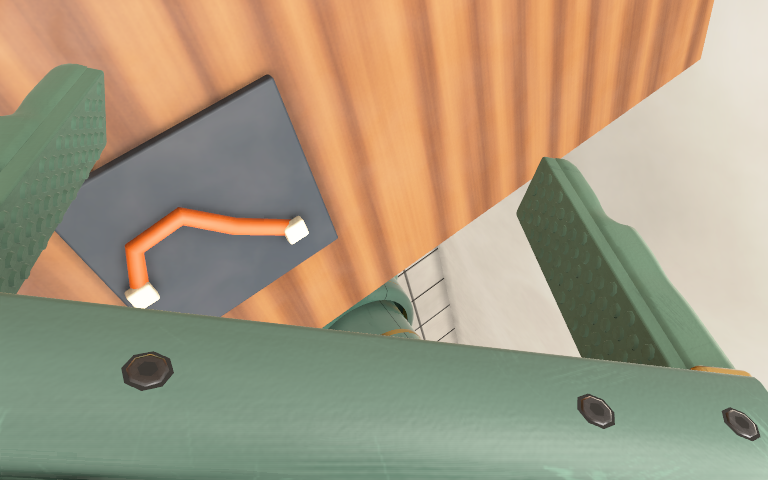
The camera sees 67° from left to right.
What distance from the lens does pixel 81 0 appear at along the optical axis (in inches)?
10.71

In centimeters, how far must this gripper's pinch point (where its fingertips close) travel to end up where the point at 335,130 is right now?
25.9

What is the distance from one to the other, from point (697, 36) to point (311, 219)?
0.480 m

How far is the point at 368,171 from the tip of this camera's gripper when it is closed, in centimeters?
29.5

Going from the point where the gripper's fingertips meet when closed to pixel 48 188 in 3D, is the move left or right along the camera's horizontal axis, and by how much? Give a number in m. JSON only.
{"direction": "left", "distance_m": 0.049}

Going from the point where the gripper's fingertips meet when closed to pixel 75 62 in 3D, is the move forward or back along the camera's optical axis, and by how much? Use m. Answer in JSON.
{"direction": "forward", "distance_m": 0.135}

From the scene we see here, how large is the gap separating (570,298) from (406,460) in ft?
0.281

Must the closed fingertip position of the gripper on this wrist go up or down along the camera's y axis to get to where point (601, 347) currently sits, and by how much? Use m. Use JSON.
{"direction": "down", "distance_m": 0.046}

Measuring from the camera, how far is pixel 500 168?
1.777ft

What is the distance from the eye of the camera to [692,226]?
0.954 meters

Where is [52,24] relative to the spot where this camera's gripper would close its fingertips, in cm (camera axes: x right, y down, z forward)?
(-14.3, -7.8, 12.0)

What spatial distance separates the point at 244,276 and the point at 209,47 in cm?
16.6

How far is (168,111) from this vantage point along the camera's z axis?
326 mm

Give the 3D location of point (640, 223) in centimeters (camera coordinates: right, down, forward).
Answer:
(47.2, -3.0, 105.9)

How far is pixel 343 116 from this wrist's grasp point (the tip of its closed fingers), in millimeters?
258

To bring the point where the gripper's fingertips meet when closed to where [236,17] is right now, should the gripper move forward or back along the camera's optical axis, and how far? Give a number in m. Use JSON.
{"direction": "forward", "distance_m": 0.169}

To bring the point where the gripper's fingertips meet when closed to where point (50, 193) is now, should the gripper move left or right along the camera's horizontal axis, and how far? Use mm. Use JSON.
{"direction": "left", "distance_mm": 51}

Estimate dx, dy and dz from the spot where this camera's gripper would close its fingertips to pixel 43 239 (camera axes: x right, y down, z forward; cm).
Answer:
(-5.1, 2.3, -4.2)

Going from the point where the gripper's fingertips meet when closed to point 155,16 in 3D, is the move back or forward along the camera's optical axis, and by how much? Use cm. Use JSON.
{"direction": "forward", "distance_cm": 14.4}

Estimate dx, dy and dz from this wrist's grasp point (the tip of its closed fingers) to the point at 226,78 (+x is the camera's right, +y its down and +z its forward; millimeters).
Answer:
(-79, -71, 185)
